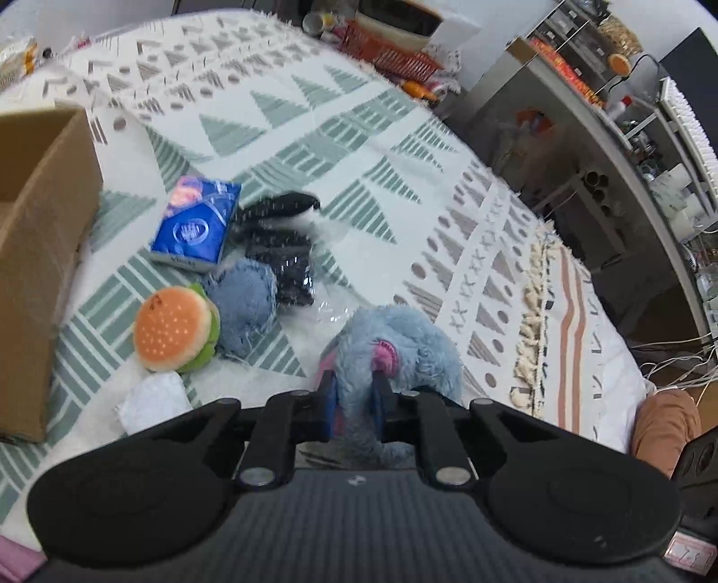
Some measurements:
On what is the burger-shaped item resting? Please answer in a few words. On a patterned cloth
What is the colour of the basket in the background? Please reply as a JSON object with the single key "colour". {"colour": "red"}
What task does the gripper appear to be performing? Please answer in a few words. Grasping a fluffy plush item
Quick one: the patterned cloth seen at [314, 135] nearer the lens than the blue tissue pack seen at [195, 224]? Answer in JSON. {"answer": false}
